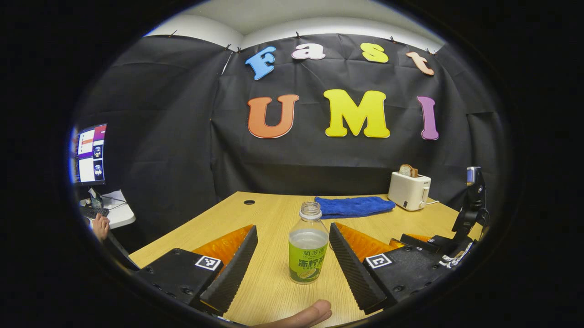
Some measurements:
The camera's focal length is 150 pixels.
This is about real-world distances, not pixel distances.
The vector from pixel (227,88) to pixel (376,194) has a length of 117.6 cm.
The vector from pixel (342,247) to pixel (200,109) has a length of 97.0 cm.
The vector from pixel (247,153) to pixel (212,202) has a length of 42.2 cm.
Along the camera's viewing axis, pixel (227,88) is 77.7 cm out.
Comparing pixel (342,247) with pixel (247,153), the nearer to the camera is pixel (342,247).
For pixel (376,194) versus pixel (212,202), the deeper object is pixel (212,202).
